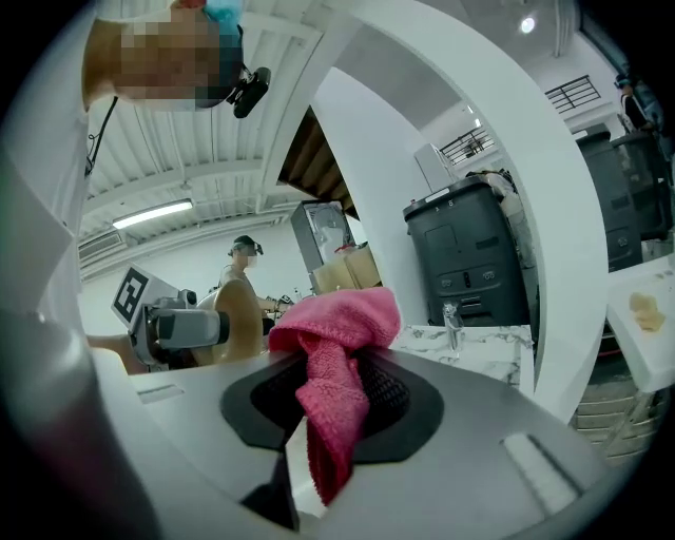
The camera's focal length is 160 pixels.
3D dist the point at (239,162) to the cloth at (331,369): 100.6 inches
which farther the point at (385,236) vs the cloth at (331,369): the point at (385,236)
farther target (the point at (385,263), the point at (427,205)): the point at (385,263)
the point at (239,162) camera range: 67.8 inches
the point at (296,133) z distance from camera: 65.1 inches
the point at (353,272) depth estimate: 40.0 inches
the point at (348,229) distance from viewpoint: 80.3 inches
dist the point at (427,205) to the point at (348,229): 53.0 inches
